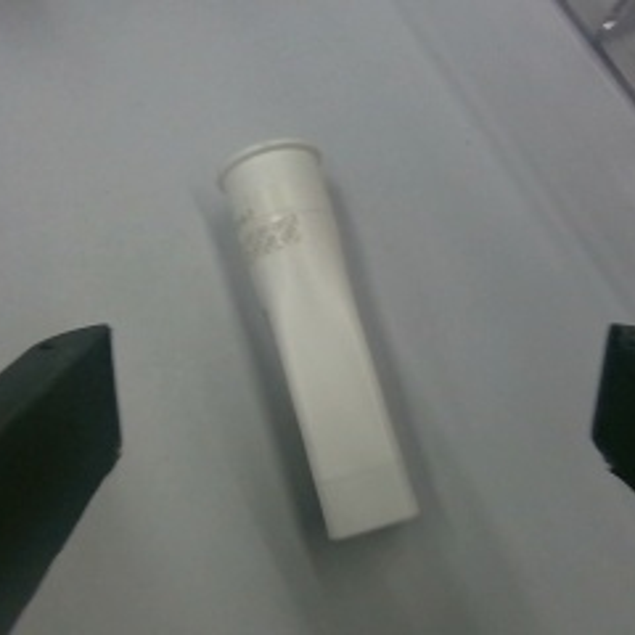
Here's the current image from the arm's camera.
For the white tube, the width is 2.0cm.
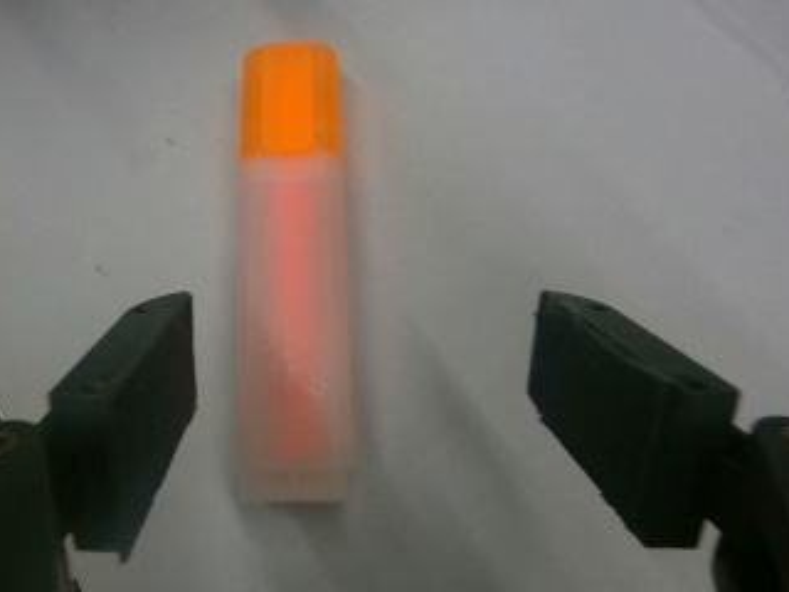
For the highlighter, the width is 2.7cm.
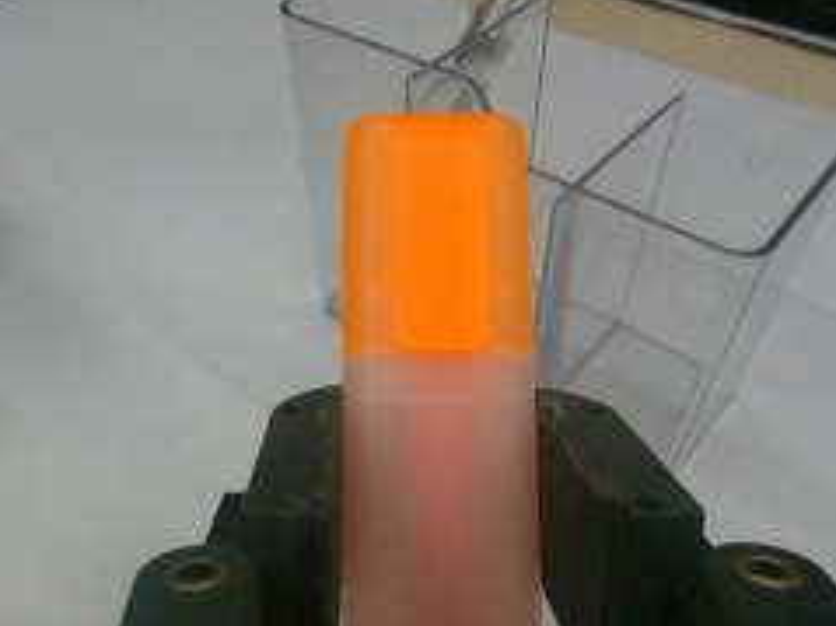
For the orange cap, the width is 2.3cm.
